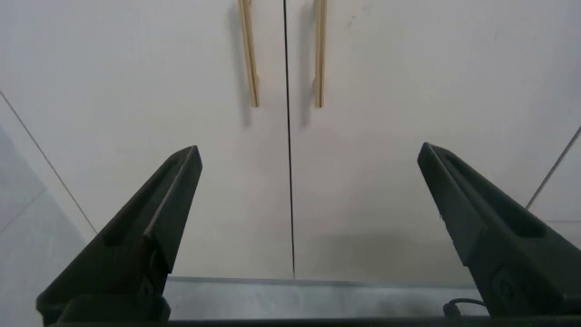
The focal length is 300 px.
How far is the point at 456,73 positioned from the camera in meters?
0.36

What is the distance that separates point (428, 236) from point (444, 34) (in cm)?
37.9

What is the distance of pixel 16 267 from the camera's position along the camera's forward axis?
433 mm

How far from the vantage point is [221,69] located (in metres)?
0.36

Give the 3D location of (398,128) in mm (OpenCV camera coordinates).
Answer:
(153, -57, 409)

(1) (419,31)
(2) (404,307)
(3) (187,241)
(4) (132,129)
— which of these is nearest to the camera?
(1) (419,31)

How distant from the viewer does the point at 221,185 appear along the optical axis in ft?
1.57

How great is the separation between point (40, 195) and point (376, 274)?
65.1 cm

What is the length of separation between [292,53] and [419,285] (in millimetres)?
693

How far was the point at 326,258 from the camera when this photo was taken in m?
0.61

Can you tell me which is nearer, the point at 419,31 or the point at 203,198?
the point at 419,31

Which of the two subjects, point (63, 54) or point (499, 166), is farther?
point (499, 166)

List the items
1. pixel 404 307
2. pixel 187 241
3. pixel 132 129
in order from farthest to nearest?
pixel 404 307
pixel 187 241
pixel 132 129

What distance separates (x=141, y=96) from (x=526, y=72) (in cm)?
48.3

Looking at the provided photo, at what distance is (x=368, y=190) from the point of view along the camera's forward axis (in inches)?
19.11

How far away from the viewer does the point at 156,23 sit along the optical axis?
0.32 metres

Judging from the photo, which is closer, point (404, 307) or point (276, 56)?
point (276, 56)

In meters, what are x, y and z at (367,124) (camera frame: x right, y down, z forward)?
(0.109, -0.062, 0.405)

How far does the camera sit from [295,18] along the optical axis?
31.9 centimetres

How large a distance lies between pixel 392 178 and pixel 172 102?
0.34 metres

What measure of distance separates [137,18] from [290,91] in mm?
188

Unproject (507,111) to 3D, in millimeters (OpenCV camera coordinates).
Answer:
(293, -79, 389)

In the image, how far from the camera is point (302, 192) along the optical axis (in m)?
0.49
